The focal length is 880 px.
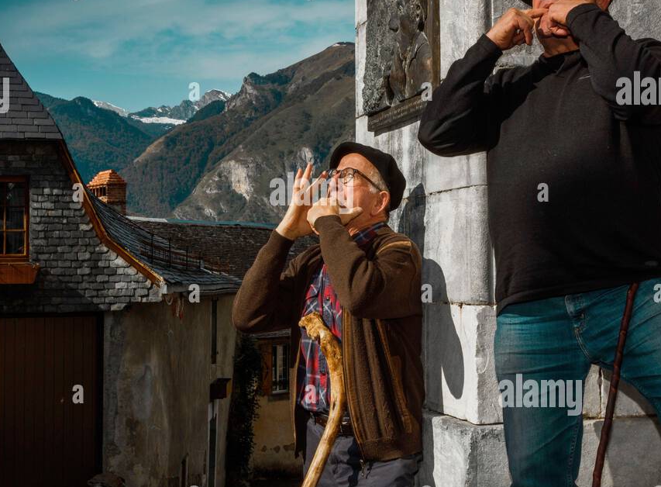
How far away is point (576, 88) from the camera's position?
277 cm

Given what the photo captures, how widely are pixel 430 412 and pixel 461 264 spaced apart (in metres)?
0.60

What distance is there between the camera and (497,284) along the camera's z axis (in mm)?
2957

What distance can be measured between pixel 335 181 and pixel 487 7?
819mm

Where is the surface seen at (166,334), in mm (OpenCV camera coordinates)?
(-3265, 1818, 17496)

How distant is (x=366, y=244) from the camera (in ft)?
10.5

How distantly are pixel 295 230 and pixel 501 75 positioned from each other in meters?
0.90

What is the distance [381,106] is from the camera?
365 centimetres

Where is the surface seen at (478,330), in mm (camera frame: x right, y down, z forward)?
(502, 296, 2999)

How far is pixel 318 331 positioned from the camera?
3.09 m

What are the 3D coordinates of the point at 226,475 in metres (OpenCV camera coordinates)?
(-3.10, 6.92, 26.24)

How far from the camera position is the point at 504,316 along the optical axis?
9.55ft

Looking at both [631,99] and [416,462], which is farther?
[416,462]

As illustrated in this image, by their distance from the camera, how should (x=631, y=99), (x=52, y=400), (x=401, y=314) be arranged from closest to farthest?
(x=631, y=99), (x=401, y=314), (x=52, y=400)

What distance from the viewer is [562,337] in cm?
282

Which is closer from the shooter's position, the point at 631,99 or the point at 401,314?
the point at 631,99

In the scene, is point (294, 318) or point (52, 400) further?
point (52, 400)

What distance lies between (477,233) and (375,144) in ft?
2.97

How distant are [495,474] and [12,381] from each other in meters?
14.8

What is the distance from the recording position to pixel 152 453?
1698 centimetres

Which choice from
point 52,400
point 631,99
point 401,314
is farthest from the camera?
point 52,400

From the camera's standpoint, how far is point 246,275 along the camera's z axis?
11.0 feet

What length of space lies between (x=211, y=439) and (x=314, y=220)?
20133 millimetres
